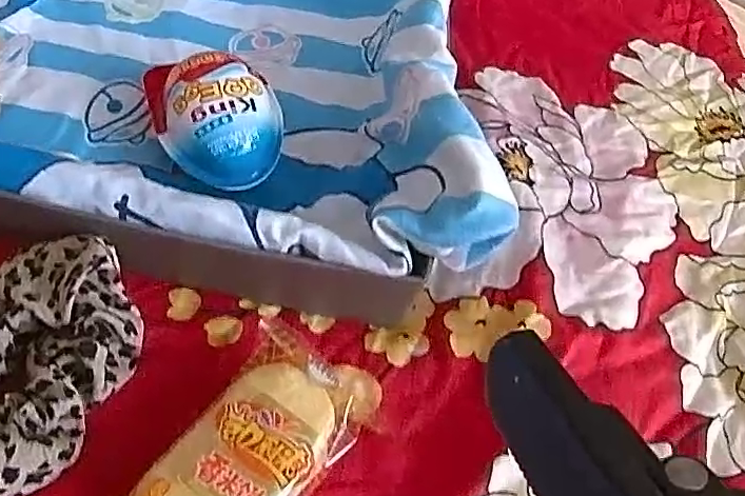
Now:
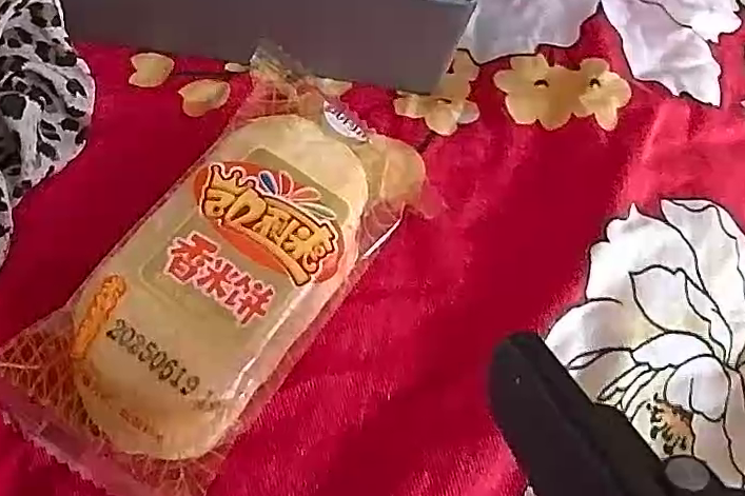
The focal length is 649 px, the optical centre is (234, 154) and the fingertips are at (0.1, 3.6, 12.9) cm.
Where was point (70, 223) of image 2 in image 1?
[125, 428]
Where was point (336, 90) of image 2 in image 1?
[322, 326]
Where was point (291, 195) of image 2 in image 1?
[281, 427]
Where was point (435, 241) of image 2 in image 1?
[383, 450]
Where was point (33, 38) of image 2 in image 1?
[98, 289]
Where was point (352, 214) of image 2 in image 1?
[321, 438]
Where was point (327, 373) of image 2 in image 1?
out of view
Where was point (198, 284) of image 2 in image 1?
[216, 486]
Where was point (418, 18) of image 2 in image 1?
[384, 289]
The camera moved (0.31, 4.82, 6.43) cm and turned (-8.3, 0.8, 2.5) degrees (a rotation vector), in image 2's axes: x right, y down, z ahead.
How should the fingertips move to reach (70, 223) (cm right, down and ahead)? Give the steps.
In image 1: (125, 428)
Lens distortion: too large to triangulate
Estimated depth ≈ 15.6 cm
Right of the camera = (x − centre x) × depth ÷ focal length = (70 − 234) × 15.6 ÷ 649 = -3.9 cm
Down from the camera = (y − centre y) × depth ÷ focal length = (223 − 154) × 15.6 ÷ 649 = 1.7 cm
From the fingertips = (right, down, depth) − fingertips = (-3.9, 1.7, 15.6) − (0.1, 3.6, 12.9) = (-4.0, -1.9, 2.7) cm
Between the fingers? no
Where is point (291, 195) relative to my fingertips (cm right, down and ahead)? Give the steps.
In image 1: (281, 427)
Lens distortion: too large to triangulate
Estimated depth ≈ 13.7 cm
Right of the camera = (x − centre x) × depth ÷ focal length = (291 − 234) × 13.7 ÷ 649 = 1.2 cm
Down from the camera = (y − centre y) × depth ÷ focal length = (195 − 154) × 13.7 ÷ 649 = 0.9 cm
From the fingertips = (right, down, depth) − fingertips = (1.2, 0.9, 13.7) − (0.1, 3.6, 12.9) = (1.1, -2.7, 0.8) cm
Between the fingers? no
